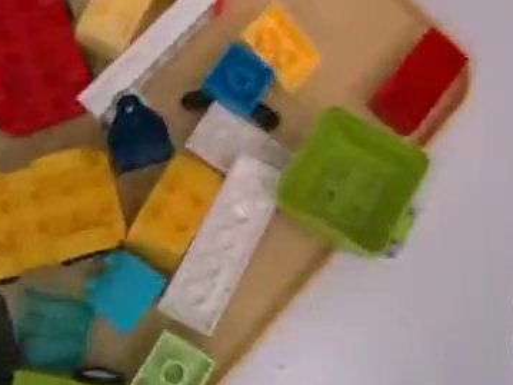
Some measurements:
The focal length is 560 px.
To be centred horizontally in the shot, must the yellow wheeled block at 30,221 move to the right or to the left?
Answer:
right
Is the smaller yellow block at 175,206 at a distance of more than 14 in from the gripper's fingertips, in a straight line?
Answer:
nope
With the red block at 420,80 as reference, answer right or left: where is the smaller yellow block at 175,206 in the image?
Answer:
left
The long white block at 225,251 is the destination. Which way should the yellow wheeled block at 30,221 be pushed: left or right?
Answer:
right
